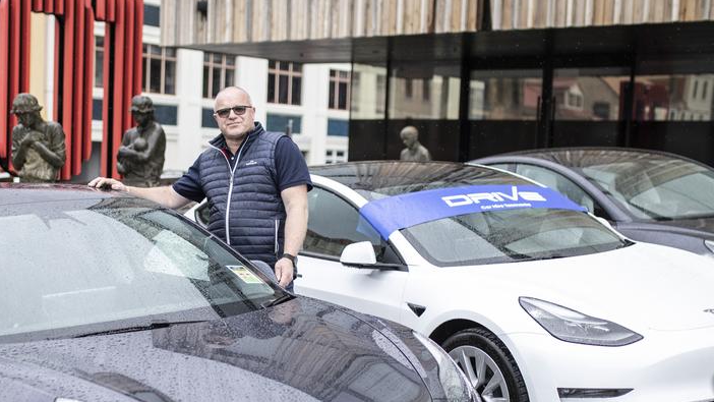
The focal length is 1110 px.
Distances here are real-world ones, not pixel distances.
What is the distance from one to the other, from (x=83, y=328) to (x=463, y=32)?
1294 cm

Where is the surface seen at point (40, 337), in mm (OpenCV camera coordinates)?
(-1079, 463, 3701)

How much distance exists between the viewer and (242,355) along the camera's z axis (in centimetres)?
368

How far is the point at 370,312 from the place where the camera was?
594cm

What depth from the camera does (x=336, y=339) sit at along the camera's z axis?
3.98 m

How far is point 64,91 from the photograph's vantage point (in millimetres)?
19346

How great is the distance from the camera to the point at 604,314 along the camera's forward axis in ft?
16.8

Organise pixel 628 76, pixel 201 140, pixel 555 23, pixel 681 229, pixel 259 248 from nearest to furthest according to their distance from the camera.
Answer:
pixel 259 248, pixel 681 229, pixel 555 23, pixel 628 76, pixel 201 140

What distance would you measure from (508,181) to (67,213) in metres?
3.16

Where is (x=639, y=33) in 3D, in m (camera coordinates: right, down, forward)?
(3.88, -2.31, 15.85)

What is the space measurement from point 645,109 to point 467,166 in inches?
451

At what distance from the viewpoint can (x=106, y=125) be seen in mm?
19086

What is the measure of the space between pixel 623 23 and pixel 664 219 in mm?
7080

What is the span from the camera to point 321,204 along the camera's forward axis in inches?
259

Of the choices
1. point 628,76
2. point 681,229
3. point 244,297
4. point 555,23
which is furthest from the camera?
point 628,76

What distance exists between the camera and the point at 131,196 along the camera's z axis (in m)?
4.96

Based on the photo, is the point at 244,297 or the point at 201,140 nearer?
the point at 244,297

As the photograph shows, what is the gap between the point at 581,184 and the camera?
838 centimetres

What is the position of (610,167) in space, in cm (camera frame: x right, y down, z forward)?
(192, -25, 864)

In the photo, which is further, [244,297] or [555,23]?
[555,23]

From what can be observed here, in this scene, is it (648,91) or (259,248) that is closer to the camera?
(259,248)

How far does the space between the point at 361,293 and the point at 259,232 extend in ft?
2.11

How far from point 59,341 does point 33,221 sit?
799 mm
